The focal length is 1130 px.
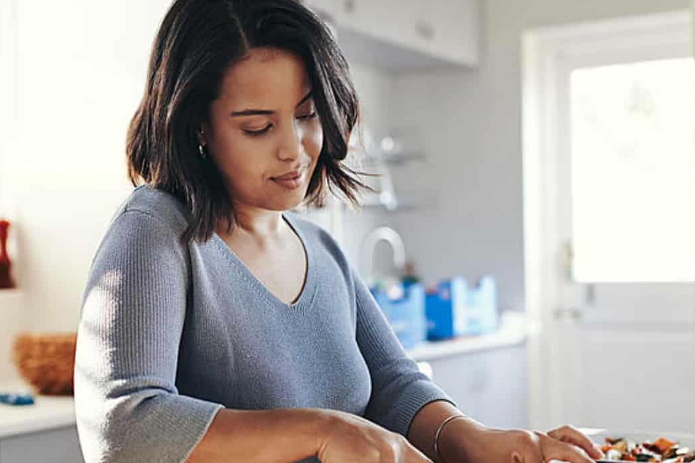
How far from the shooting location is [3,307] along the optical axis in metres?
3.23

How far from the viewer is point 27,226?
10.8 ft

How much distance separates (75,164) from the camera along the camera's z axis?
3210 mm

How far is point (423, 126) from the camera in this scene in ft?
16.6

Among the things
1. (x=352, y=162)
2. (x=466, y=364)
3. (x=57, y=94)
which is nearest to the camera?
(x=352, y=162)

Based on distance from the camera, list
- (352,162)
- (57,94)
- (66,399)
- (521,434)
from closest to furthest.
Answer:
(521,434), (352,162), (66,399), (57,94)

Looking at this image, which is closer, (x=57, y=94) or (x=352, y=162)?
(x=352, y=162)

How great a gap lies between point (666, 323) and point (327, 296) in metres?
3.34

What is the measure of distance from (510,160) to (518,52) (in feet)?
1.49

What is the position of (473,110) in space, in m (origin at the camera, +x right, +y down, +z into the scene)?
(0.54, -0.52, 4.93)

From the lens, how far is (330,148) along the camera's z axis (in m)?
1.53

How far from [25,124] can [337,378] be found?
82.2 inches

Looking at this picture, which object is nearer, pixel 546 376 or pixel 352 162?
pixel 352 162

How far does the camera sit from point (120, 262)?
1.30 meters

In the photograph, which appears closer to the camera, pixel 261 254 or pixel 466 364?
pixel 261 254

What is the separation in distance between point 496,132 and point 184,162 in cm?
357

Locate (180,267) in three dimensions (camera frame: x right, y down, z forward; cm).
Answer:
(-20, 4, 135)

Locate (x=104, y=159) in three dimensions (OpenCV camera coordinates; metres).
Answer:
(-0.69, -0.20, 3.15)

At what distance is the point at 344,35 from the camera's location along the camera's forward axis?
411 centimetres

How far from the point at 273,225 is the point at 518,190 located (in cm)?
333

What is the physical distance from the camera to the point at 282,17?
143cm

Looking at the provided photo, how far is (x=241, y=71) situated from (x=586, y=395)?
3.67 m

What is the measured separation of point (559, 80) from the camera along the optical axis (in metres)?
4.93
